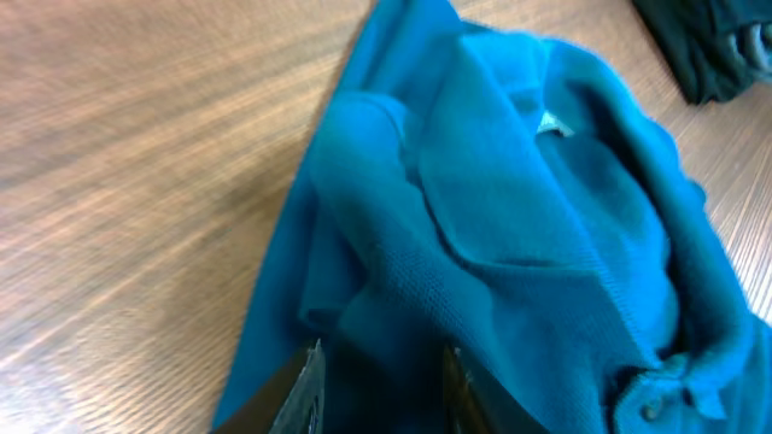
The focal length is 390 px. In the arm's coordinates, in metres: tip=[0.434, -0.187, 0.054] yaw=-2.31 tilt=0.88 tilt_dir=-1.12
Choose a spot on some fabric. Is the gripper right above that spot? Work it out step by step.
Fabric: at (706, 30)
Where the gripper would land: (382, 356)
Offset right in the picture ≈ 0.343 m
Offset up in the picture ≈ 0.287 m
Picture right, in the arm's axes = (cos(yaw), sin(yaw)) = (cos(-2.31), sin(-2.31)) = (-0.674, -0.739)
Picture up, in the arm's axes = (-sin(yaw), cos(yaw)) = (0.739, -0.674)
Move = offset right * picture right + offset up * picture up = 0.343 * (-0.674, -0.739) + 0.287 * (0.739, -0.674) = (-0.019, -0.447) m
Target = tip + move = (0.434, -0.187) + (-0.019, -0.447) = (0.415, -0.634) m
Distance to move = sqrt((-0.019)^2 + (-0.447)^2) = 0.447 m
Lined up (within 0.02 m)? 0.447 >= 0.02, so no
